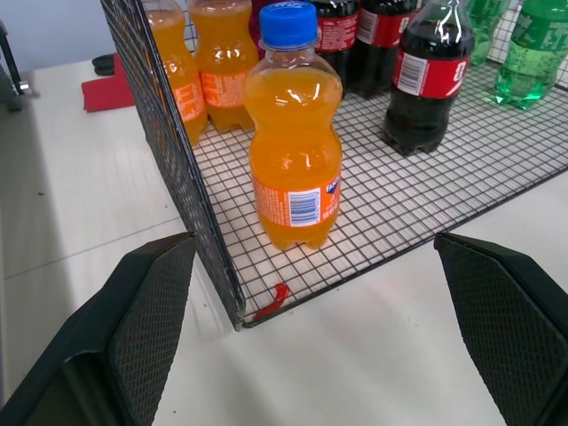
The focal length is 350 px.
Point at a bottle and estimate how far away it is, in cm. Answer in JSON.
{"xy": [293, 89], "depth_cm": 19.3}
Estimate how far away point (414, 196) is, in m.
0.314
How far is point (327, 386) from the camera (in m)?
0.202
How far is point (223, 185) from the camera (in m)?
0.329
